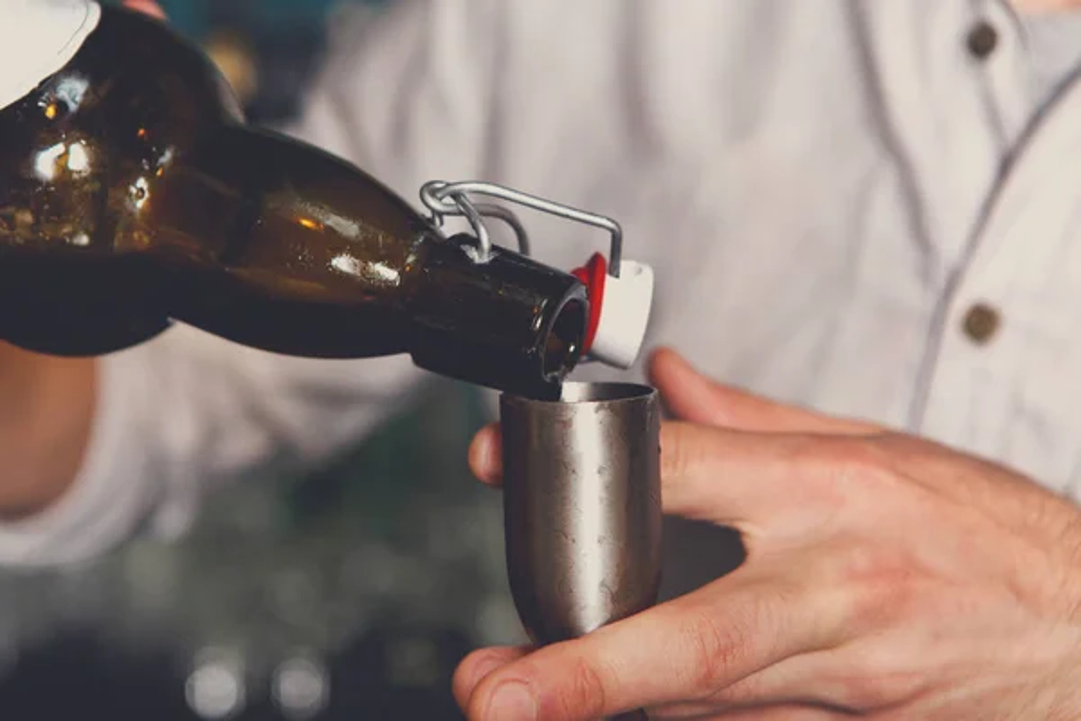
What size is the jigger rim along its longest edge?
0.038 metres

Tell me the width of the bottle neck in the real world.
0.033 metres

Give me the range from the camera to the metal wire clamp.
0.445 metres

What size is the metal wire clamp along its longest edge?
0.050 metres

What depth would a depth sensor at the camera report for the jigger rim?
0.452 metres

